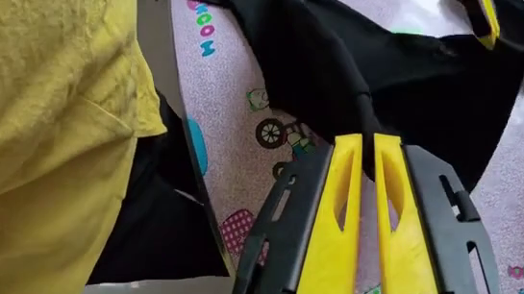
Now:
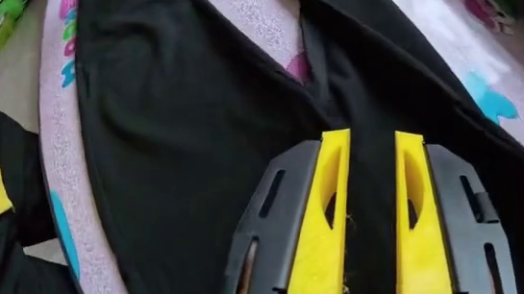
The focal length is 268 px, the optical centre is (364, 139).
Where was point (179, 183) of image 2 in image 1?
[301, 119]
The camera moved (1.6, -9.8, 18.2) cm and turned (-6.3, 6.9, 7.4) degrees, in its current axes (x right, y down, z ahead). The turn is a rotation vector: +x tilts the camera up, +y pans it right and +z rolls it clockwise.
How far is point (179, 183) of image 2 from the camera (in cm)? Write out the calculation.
In image 1: (301, 119)
Lens distortion: too large to triangulate
Depth ≈ 20.7 cm
